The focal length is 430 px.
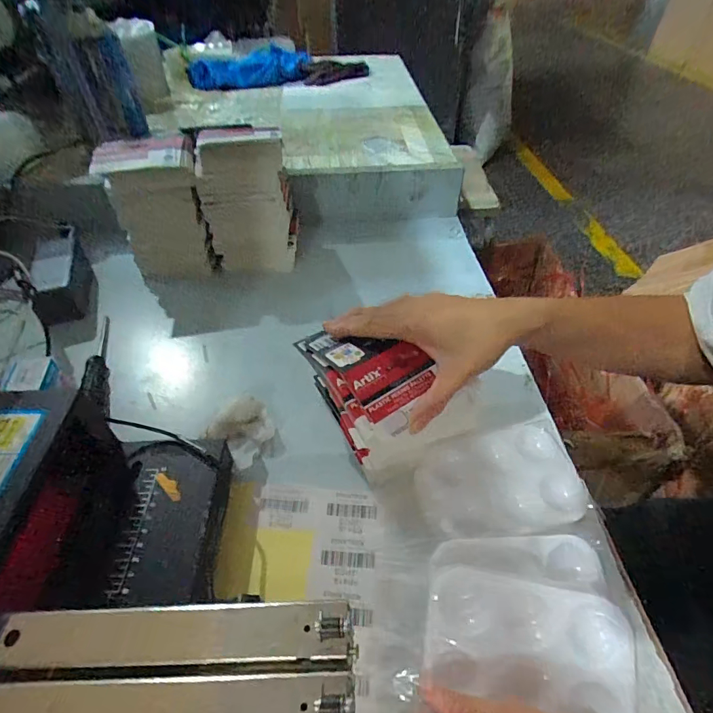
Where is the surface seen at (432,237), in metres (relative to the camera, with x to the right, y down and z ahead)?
(0.123, -0.191, 0.685)

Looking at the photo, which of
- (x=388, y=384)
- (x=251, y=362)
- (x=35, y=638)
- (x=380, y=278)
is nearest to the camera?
(x=35, y=638)

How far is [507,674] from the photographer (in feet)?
0.867

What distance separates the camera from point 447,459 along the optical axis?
1.198 ft

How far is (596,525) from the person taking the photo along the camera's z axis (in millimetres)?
354

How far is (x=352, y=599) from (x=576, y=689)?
0.151m

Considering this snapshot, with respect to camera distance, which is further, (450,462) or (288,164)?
(288,164)

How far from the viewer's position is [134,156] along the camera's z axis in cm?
51.2

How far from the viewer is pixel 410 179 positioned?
2.184 ft

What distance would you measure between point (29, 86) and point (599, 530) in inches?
35.80

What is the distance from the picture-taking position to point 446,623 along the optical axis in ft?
0.929

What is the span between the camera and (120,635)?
0.218 meters

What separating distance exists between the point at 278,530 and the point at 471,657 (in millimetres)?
172

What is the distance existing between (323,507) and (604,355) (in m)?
0.270

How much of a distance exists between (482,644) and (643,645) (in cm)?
13.3

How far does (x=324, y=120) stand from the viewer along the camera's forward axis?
0.880 meters

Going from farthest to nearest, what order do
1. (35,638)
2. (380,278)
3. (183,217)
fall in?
(380,278), (183,217), (35,638)

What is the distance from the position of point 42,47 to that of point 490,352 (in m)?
0.729

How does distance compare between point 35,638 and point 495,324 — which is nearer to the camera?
point 35,638

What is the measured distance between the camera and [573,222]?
5.388 ft

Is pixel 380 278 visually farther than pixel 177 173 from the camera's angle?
Yes

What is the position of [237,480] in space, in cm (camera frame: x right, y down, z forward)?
(-10.6, 11.0, 37.9)

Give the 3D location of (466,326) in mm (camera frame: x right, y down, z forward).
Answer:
(82, -23, 318)
